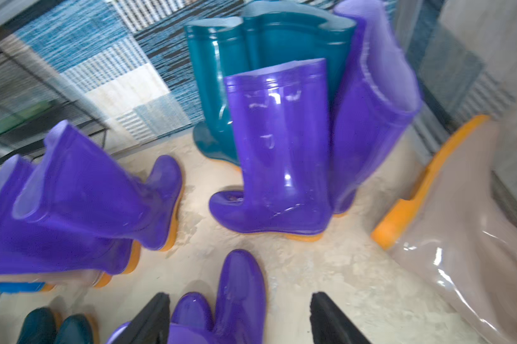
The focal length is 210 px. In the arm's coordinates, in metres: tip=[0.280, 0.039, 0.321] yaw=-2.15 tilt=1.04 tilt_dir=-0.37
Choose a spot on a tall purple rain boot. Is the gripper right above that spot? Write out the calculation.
Tall purple rain boot: pixel (81, 194)
Spot straight below the gripper: (305, 320)
Offset right in the image: about -0.280 m
Offset up in the image: about 0.145 m
Image right, in the arm's axes = (cos(yaw), sin(yaw)) = (cos(-2.15), sin(-2.15)) = (-0.547, -0.837)
Image up, in the arm's axes = (-sin(yaw), cos(yaw)) = (0.837, -0.547)
Move = offset right * image right + offset up * image up = -0.280 * (-0.547, -0.837) + 0.145 * (0.837, -0.547) = (0.275, 0.155) m
Goal = tip + move = (0.280, 0.039) + (0.275, 0.155) = (0.555, 0.194) m
Length of the move = sqrt(0.275^2 + 0.155^2) = 0.316 m
Lined up (within 0.02 m)? 0.316 >= 0.02, so no
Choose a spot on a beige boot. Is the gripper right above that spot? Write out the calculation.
Beige boot: pixel (446, 233)
Spot straight below the gripper: (305, 320)
Offset right in the image: about 0.217 m
Offset up in the image: about 0.100 m
Image right, in the arm's axes = (cos(yaw), sin(yaw)) = (cos(-2.15), sin(-2.15)) = (-0.547, -0.837)
Image up, in the arm's axes = (-sin(yaw), cos(yaw)) = (0.837, -0.547)
Move = offset right * image right + offset up * image up = 0.217 * (-0.547, -0.837) + 0.100 * (0.837, -0.547) = (-0.035, -0.236) m
Goal = tip + move = (0.280, 0.039) + (-0.035, -0.236) = (0.245, -0.197) m
Length of the move = sqrt((-0.035)^2 + (-0.236)^2) = 0.239 m
Lined up (within 0.02 m)? 0.239 >= 0.02, so no
